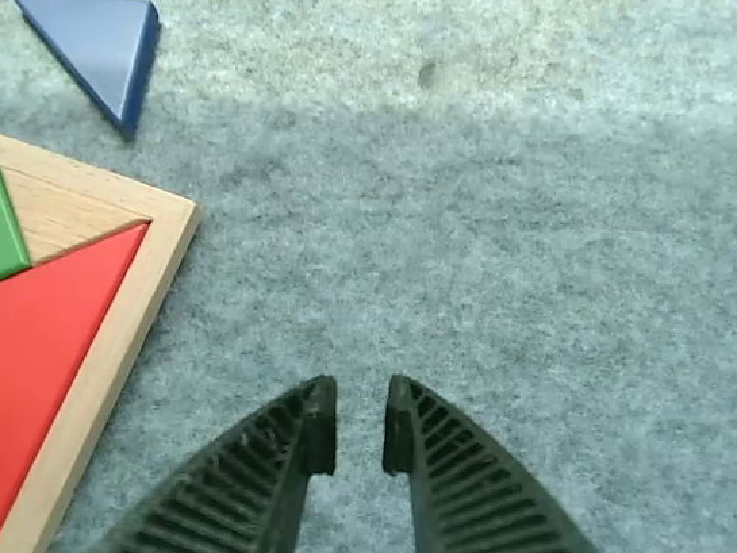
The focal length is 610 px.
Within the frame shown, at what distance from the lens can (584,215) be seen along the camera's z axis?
18.9 cm

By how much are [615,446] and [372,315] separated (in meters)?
0.08

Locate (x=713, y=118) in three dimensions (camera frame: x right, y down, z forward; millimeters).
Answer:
(114, -52, 201)

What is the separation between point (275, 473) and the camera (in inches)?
3.74

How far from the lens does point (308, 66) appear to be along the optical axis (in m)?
0.20

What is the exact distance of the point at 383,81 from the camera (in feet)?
0.66

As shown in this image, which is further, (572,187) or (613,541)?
(572,187)

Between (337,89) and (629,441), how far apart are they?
0.455 feet

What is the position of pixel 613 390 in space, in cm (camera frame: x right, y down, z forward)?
(6.9, 3.2, 17.2)

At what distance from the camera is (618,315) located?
17.9cm

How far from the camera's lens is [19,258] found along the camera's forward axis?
0.17m

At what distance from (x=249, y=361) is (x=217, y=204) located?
0.164 ft

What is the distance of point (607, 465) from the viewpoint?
0.17m

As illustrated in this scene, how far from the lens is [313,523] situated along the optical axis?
160mm

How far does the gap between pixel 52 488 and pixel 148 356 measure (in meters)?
0.04

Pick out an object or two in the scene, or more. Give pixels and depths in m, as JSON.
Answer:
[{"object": "purple triangle", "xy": [96, 35], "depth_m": 0.194}]

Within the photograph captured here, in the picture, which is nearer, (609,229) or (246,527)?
(246,527)

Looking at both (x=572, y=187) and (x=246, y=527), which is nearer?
(x=246, y=527)
